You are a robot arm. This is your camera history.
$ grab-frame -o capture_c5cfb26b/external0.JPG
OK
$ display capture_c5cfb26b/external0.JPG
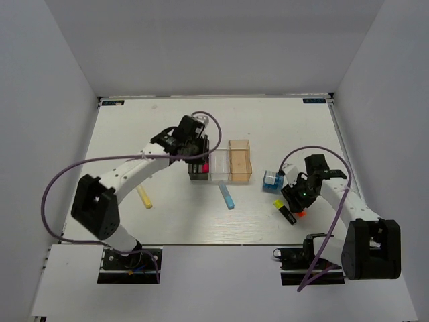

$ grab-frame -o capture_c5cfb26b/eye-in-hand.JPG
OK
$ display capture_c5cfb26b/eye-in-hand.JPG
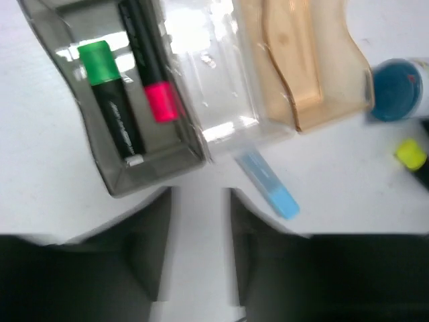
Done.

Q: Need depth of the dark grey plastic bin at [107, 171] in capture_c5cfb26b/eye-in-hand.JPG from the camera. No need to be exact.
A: 214 millimeters
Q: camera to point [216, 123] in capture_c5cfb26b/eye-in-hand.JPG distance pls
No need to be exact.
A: 274 millimeters
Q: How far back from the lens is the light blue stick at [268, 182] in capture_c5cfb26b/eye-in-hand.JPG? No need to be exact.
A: 291 millimeters
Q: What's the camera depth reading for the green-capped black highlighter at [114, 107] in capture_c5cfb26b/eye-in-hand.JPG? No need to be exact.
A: 229 millimeters
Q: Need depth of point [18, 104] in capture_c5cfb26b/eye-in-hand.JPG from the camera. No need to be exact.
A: 230 millimeters
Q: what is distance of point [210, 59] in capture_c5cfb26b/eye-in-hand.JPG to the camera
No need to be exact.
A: 257 millimeters
